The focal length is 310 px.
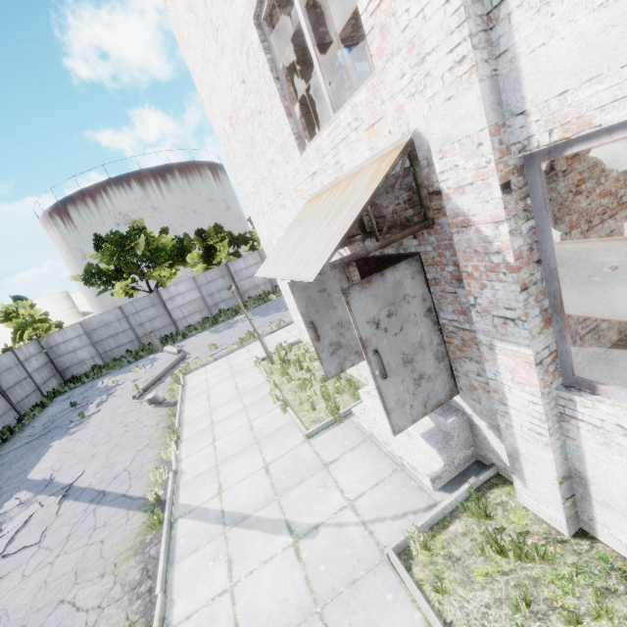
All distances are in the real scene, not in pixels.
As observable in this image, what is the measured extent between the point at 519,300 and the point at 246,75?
266 inches

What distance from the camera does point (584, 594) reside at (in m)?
3.07

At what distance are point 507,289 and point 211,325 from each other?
2205 cm

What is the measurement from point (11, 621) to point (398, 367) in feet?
25.3

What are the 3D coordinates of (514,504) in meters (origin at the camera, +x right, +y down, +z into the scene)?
(2.62, 2.48, 4.07)

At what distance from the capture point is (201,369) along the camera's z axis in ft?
46.8

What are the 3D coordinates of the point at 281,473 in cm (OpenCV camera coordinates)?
(-63, 315, 616)

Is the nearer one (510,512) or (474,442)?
(510,512)

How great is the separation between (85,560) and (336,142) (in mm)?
8645

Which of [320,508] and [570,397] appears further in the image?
[320,508]

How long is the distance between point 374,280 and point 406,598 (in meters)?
3.67

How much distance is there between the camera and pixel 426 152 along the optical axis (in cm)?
324

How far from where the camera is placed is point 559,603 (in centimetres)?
307

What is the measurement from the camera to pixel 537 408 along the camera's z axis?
10.3 ft

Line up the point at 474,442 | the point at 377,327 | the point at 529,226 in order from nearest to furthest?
the point at 529,226 → the point at 377,327 → the point at 474,442

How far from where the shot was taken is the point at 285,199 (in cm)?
745

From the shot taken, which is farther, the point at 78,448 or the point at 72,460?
the point at 78,448

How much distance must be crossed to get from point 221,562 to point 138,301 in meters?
23.6

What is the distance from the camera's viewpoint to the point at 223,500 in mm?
6070

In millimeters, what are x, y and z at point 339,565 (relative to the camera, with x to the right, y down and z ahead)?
(345, 3348, 4160)

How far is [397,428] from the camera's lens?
14.0 ft

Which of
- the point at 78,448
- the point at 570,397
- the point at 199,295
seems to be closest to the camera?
the point at 570,397

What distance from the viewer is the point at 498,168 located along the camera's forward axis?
2.48 metres
